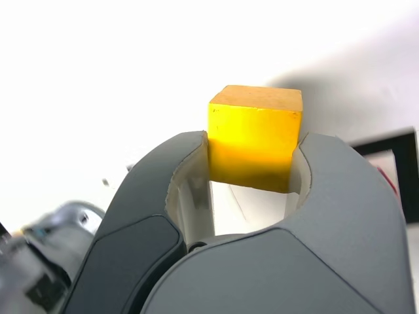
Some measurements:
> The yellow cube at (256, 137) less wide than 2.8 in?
Yep.
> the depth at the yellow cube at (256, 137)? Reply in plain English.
4.2 in or so.
